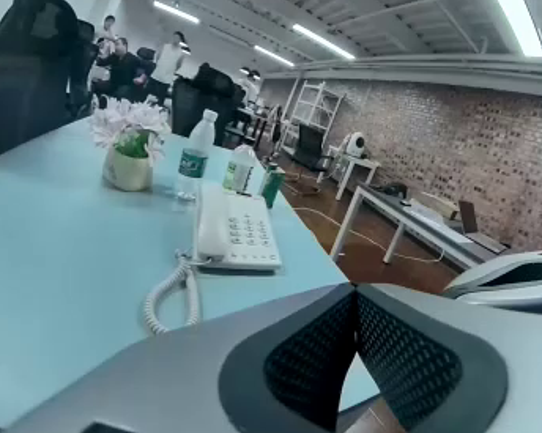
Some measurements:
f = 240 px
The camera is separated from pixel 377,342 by 0.09 metres.
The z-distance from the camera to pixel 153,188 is 0.63 metres.
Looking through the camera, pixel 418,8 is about 1.80 metres away.
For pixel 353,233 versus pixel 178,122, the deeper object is pixel 353,233.
